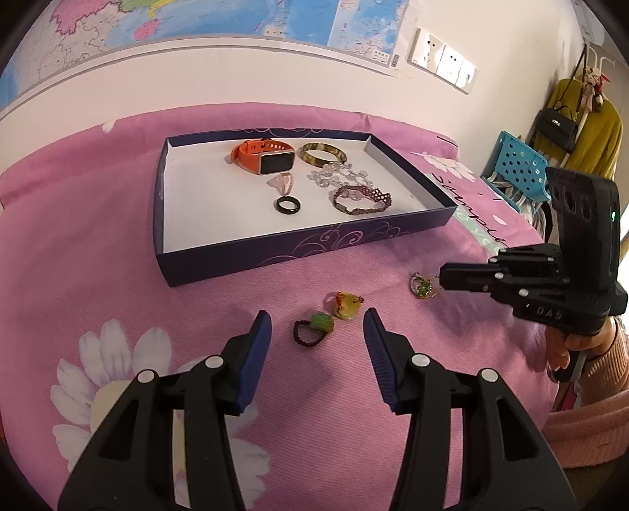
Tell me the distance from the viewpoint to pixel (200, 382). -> ~6.4 cm
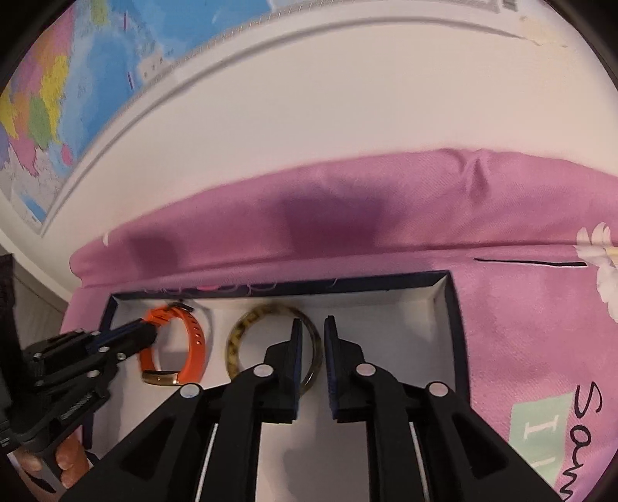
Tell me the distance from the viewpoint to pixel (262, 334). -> ~14.5 cm
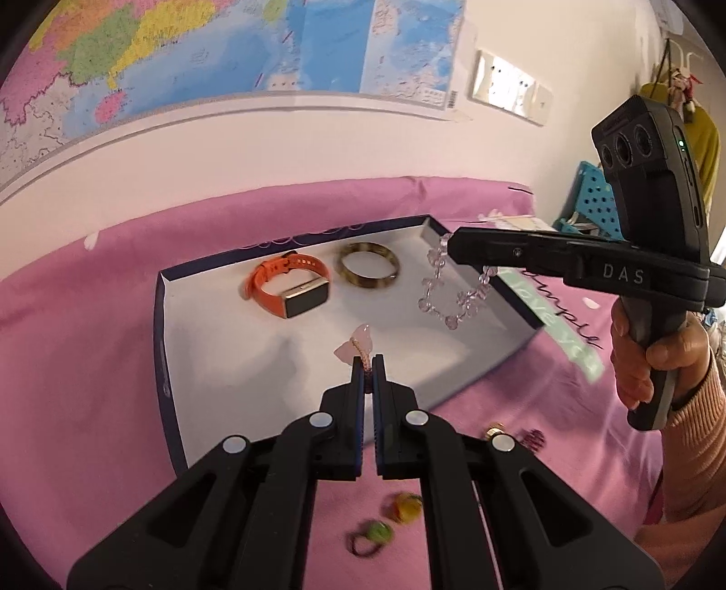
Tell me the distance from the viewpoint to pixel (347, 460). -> ~6.5 cm
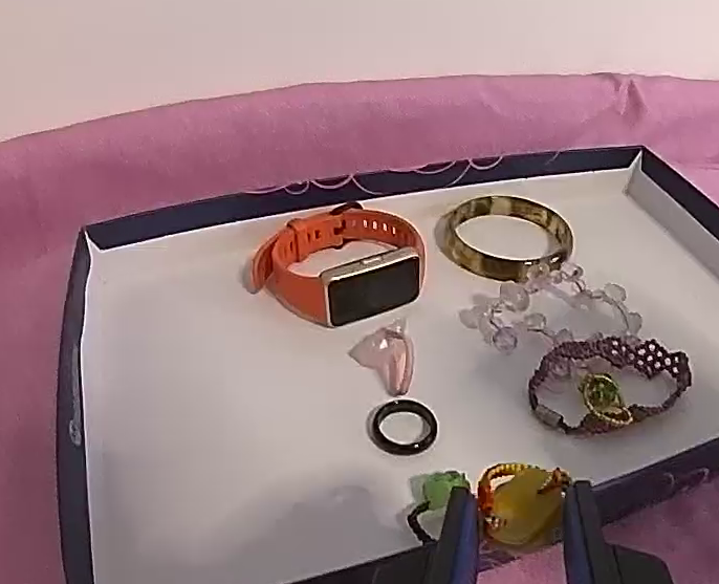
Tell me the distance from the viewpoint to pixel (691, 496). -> ~19.1 cm
